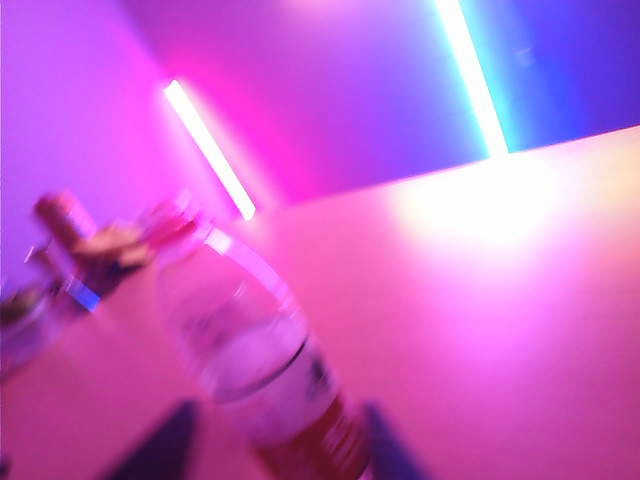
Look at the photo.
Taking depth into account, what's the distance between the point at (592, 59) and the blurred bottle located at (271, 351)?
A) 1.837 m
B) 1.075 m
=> A) 1.837 m
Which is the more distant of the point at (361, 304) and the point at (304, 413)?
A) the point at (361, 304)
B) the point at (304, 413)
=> A) the point at (361, 304)
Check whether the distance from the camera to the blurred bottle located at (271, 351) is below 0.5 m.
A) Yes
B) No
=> A) Yes
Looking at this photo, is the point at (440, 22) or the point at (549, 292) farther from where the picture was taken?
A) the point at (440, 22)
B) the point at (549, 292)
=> A) the point at (440, 22)
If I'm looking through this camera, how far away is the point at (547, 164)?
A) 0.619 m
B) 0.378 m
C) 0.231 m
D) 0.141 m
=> A) 0.619 m
